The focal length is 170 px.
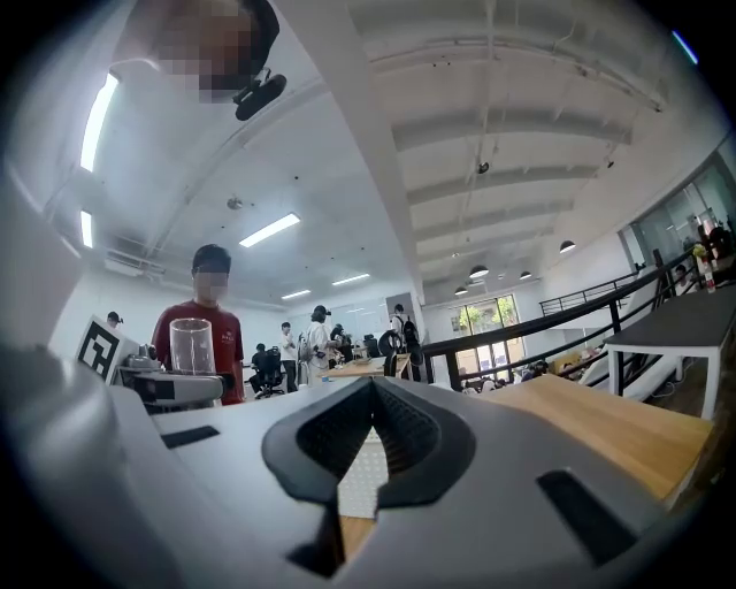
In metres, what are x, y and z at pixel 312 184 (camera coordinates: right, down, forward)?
(-1.000, -1.787, 2.535)

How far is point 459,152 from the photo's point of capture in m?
2.25

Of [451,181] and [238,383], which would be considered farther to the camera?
[451,181]

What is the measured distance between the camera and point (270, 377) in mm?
3616

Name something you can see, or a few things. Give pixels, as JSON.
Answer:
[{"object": "held glass", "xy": [192, 345]}]

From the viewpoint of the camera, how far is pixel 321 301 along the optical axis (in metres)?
6.17

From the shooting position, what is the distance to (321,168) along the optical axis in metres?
2.27

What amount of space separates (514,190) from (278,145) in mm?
4743

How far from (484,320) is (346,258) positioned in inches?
204.03

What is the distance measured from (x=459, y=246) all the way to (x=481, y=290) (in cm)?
190.9

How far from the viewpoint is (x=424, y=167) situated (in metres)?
2.58

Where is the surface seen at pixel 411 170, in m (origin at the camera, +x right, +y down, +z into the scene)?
(0.674, -2.121, 2.643)

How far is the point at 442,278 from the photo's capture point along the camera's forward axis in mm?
6272

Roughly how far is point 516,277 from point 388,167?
269.48 inches

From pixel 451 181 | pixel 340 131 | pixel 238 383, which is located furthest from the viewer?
pixel 451 181

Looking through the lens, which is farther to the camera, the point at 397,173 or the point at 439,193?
the point at 439,193

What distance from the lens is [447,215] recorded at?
155.43 inches

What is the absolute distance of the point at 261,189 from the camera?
7.691ft
